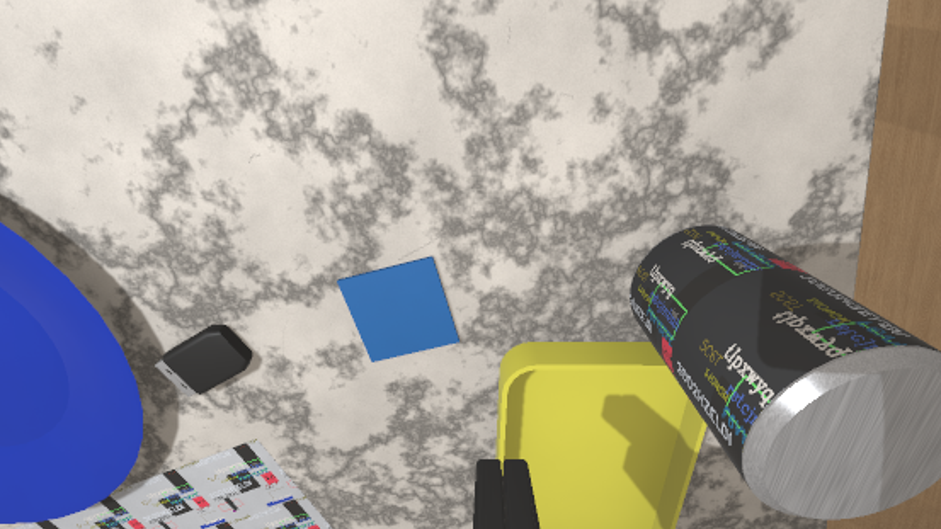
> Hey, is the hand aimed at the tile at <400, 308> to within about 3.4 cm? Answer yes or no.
no
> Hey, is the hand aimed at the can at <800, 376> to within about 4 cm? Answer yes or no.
no
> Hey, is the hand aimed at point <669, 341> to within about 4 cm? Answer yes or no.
no
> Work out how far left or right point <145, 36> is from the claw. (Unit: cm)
For point <145, 36>: 14.2 cm to the left.
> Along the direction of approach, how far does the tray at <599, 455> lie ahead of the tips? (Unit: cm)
The tray at <599, 455>: 11.4 cm.
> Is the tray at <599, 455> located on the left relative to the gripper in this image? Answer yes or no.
no
